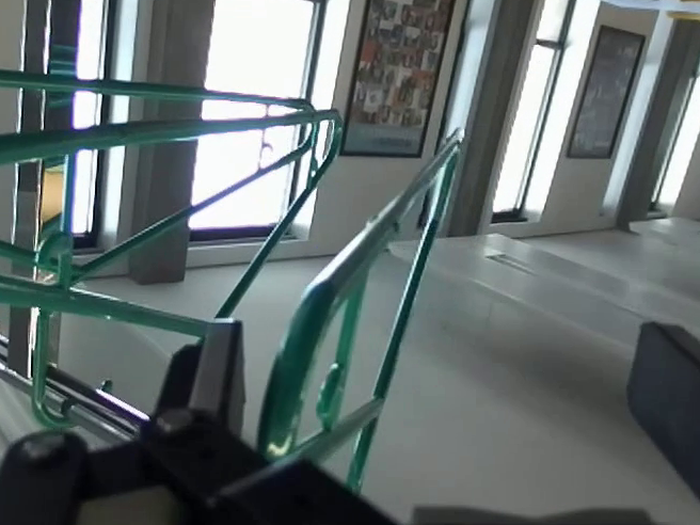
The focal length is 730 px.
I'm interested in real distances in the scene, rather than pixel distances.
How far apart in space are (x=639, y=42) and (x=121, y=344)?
6355 mm

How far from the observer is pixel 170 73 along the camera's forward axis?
13.067ft

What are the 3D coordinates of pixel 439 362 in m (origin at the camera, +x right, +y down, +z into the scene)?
(0.436, 0.496, 3.689)

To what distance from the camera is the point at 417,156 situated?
5790mm

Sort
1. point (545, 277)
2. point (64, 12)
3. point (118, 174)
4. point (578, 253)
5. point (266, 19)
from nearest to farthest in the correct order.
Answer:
point (64, 12) → point (118, 174) → point (266, 19) → point (545, 277) → point (578, 253)

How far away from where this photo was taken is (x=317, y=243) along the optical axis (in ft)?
17.773

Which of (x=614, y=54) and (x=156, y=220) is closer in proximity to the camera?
(x=156, y=220)

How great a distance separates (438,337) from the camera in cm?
398.8

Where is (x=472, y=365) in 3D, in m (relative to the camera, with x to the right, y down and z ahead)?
(0.600, 0.511, 3.699)

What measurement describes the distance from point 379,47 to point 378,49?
0.064ft

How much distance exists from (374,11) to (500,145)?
1.742 metres

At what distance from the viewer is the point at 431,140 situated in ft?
19.208

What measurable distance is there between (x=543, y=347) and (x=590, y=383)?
0.418m

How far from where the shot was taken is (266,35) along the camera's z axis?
4678mm

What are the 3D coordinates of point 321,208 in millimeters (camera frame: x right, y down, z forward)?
(-213, -394, 5315)

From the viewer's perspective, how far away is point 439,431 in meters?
3.045

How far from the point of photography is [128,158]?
13.150ft

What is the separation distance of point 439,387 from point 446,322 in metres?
0.859

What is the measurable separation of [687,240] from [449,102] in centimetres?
295.2

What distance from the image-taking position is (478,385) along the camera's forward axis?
11.478ft

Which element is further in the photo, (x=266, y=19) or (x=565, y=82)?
(x=565, y=82)

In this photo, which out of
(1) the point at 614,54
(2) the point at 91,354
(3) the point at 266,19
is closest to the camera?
(2) the point at 91,354

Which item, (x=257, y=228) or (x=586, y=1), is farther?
(x=586, y=1)
